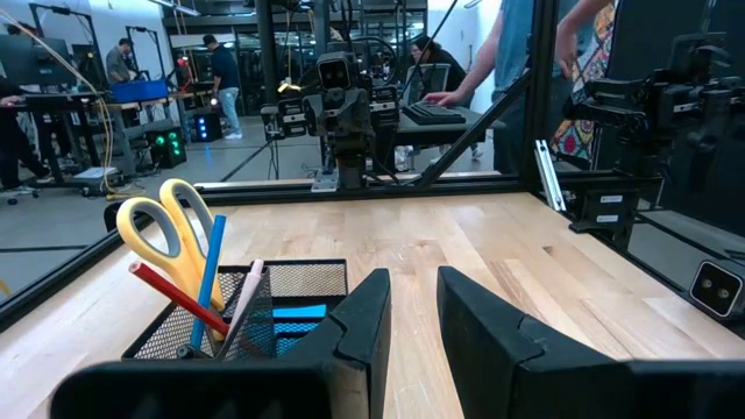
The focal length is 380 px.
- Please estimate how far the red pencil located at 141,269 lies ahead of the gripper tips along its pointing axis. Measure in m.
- Approx. 0.077 m
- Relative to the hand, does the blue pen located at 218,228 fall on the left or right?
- Left
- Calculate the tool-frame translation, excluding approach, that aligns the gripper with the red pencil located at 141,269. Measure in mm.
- Left: 133 mm, then down: 39 mm
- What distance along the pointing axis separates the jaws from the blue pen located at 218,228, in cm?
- Approx. 13.9 cm
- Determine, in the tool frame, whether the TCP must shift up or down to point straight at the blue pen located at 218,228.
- Down
